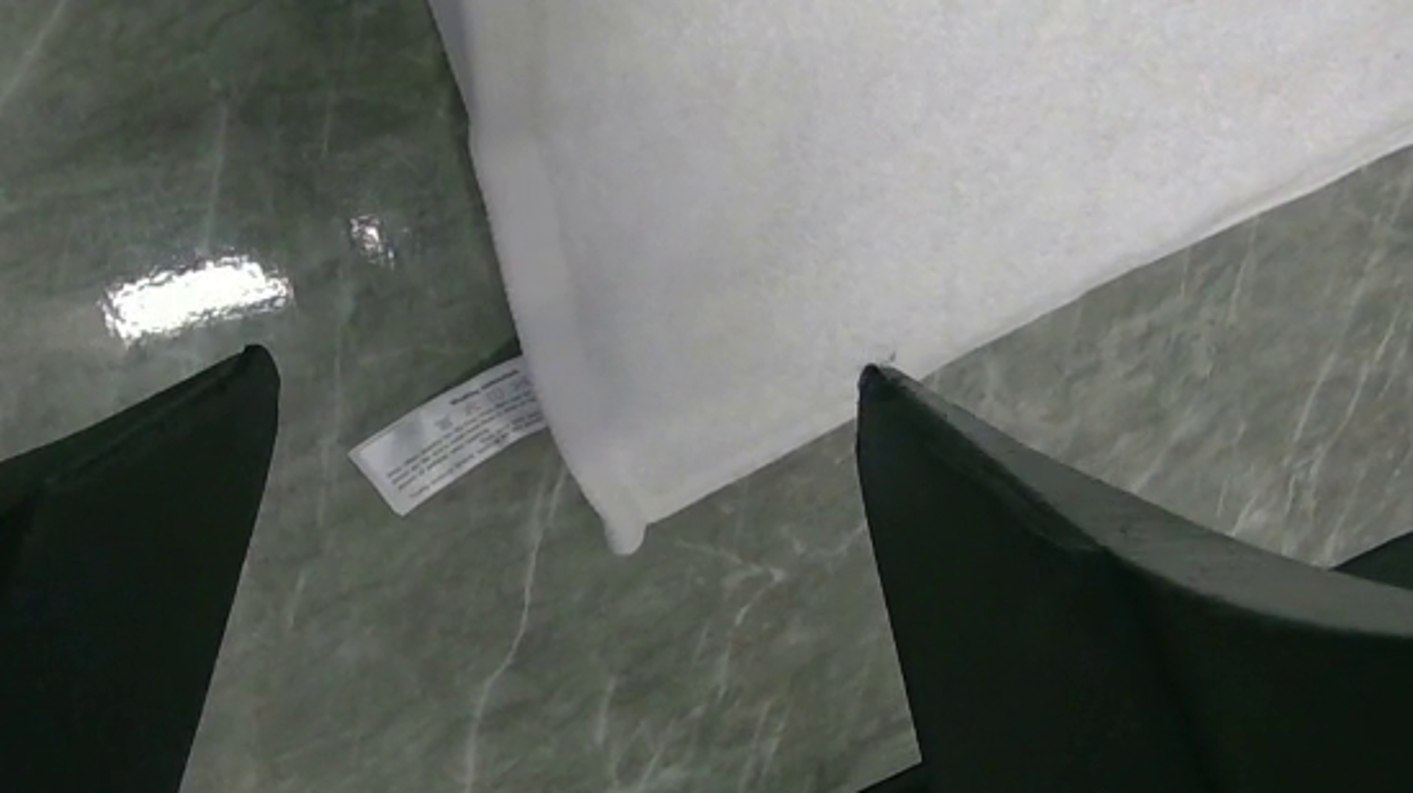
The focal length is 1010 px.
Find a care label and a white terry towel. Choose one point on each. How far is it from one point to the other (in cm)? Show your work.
Care label: at (449, 436), depth ≈ 28.6 cm
White terry towel: at (878, 11), depth ≈ 28.8 cm
Offset across the image ≈ 17.2 cm
Depth offset = 28.8 - 28.6 = 0.2 cm
Distance = sqrt(offset across the image^2 + depth offset^2) = sqrt(17.2^2 + 0.2^2) = 17.2 cm
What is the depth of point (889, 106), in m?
0.30
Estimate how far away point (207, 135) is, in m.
0.24
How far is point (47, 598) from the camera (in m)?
0.09
